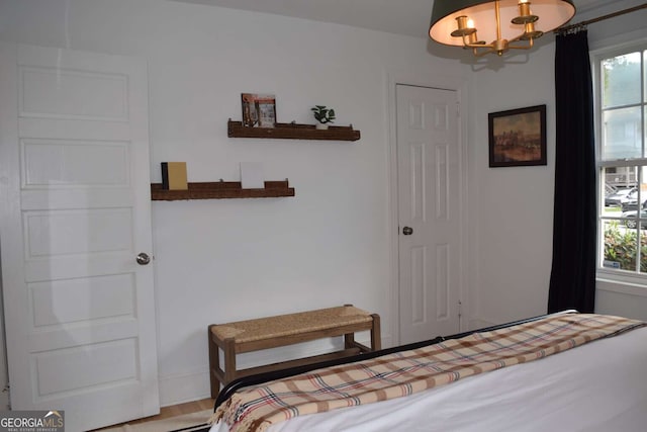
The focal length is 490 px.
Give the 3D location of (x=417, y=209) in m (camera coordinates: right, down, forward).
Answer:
(0.79, -0.05, 4.14)

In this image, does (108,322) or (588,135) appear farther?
(588,135)

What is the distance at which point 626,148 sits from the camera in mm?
3385

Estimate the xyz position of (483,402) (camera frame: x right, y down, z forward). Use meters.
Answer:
(0.52, 0.60, 1.59)

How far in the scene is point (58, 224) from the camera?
275 centimetres

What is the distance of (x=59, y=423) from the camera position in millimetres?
2748

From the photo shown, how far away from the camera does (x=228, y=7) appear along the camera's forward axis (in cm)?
329

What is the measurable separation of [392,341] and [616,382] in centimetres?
240

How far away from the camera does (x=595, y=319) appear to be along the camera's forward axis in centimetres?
236

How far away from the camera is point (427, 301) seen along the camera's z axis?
166 inches

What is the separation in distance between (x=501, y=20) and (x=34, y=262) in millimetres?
2665

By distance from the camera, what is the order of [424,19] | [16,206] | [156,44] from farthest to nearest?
[424,19], [156,44], [16,206]

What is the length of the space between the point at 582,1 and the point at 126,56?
301cm

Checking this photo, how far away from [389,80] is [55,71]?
2394 millimetres

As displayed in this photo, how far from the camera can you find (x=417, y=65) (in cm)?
410

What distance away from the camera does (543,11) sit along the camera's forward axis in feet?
6.48

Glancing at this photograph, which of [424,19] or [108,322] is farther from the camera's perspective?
[424,19]

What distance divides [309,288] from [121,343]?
1344mm

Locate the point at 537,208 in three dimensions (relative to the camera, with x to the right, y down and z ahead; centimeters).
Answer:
(171, -6, 392)

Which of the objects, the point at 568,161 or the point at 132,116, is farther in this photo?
the point at 568,161

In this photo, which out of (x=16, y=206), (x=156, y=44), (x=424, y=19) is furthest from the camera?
(x=424, y=19)

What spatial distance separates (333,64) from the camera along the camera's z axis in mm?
3719

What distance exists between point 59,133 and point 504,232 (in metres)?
3.41
